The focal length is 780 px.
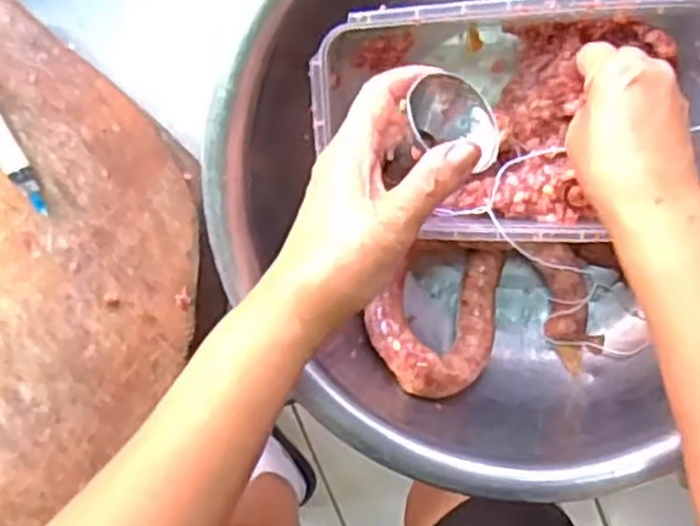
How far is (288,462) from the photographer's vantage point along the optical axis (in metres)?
1.23

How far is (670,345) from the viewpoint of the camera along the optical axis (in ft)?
1.22

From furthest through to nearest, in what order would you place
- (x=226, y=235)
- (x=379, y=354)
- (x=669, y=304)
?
(x=379, y=354) > (x=226, y=235) > (x=669, y=304)

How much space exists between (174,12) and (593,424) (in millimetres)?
402

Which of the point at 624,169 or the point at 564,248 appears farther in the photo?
the point at 564,248

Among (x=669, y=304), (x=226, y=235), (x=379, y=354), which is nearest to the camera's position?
(x=669, y=304)

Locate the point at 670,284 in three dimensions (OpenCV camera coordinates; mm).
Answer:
(161, 11, 372)

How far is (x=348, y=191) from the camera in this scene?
38.3 cm

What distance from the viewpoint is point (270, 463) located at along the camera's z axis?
121.2cm

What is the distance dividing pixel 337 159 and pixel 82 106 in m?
0.17

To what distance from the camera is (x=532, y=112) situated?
50.5 cm

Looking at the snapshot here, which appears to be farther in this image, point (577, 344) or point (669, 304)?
point (577, 344)

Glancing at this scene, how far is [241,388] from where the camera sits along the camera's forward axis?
14.26 inches

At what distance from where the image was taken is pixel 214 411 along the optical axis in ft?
1.17

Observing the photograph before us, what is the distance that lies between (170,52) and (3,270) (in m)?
0.19

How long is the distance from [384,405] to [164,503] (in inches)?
7.42

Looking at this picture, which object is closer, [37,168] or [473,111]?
[473,111]

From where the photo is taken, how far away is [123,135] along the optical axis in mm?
481

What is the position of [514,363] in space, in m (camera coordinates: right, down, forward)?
(0.120, 0.072, 0.551)

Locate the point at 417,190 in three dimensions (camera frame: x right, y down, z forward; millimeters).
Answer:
(33, -35, 368)

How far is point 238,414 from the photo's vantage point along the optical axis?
363 mm

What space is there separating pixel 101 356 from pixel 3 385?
2.20 inches

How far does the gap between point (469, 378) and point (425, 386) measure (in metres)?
0.03
